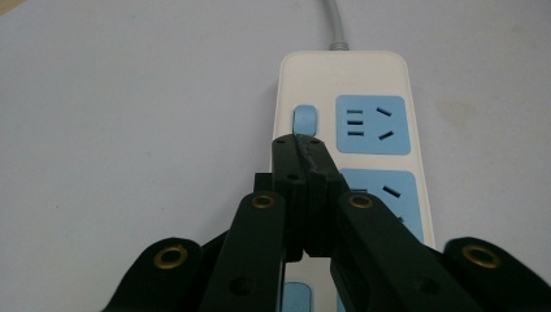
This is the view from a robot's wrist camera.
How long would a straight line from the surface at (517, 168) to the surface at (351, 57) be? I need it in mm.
109 mm

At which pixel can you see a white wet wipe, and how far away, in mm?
no white wet wipe in view

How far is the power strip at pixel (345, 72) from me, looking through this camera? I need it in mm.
156 mm

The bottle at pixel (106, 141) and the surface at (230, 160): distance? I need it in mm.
not found

